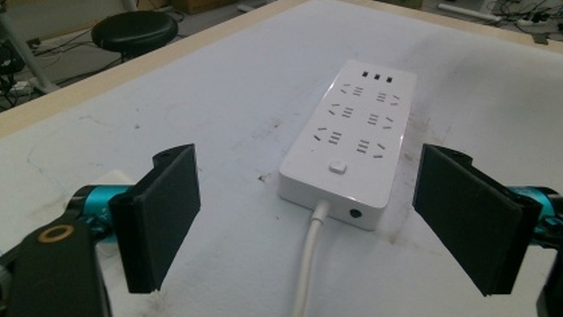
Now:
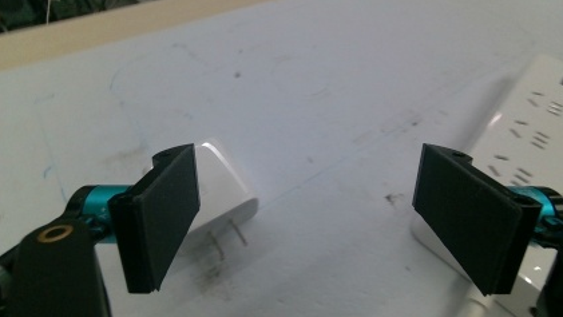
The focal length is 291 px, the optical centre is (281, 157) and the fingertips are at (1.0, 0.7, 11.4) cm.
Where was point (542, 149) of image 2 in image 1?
[348, 117]
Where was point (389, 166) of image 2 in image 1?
[259, 158]
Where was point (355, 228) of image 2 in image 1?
[238, 204]
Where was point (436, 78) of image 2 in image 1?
[289, 92]
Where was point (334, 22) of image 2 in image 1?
[210, 71]
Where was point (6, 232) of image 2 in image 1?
out of view
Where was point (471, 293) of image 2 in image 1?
[313, 215]
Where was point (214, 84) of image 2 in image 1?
[119, 138]
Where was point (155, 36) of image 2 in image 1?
[64, 115]
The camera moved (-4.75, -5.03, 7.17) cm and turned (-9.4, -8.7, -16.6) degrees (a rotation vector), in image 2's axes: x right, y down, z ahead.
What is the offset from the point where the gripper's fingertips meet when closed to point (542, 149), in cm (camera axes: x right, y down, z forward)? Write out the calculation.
Match in image 1: (348, 117)
Lens distortion: small
Corrected for the turn = (348, 117) rotated by (9.4, 8.7, 16.6) degrees = (416, 94)
Shift in x = 416 − 542 = -126 px
Pixels from centre = 416 − 281 = 135 px
Depth = (focal length × move right − pixels from centre × move ahead) ÷ shift = (291 × (-4.75) − 135 × 7.17) ÷ (-126) = (-1382.25 − 967.95) ÷ (-126) = -2350.2 ÷ (-126) = 18.7 cm
Right of the camera ≈ 17.0 cm
Down from the camera ≈ -0.6 cm
Offset = (right, down, depth) − fingertips = (17.0, -0.6, 18.7) − (1.0, 0.7, 11.4) = (16.0, -1.3, 7.3) cm
Would closing now pinch that exact spot? no
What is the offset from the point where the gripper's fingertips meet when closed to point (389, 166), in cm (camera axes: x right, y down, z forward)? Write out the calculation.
Match in image 1: (259, 158)
Lens distortion: small
Corrected for the turn = (259, 158) rotated by (9.4, 8.7, 16.6) degrees = (310, 110)
Shift in x = 310 − 389 = -79 px
Pixels from centre = 310 − 281 = 29 px
Depth = (focal length × move right − pixels from centre × move ahead) ÷ shift = (291 × (-4.75) − 29 × 7.17) ÷ (-79) = (-1382.25 − 207.93) ÷ (-79) = -1590.18 ÷ (-79) = 20.1 cm
Right of the camera = (x − centre x) × depth ÷ focal length = (389 − 281) × 20.1 ÷ 291 = 7.5 cm
Down from the camera = (y − centre y) × depth ÷ focal length = (166 − 157) × 20.1 ÷ 291 = 0.6 cm
Offset = (right, down, depth) − fingertips = (7.5, 0.6, 20.1) − (1.0, 0.7, 11.4) = (6.5, -0.1, 8.7) cm
Would closing now pinch that exact spot? no
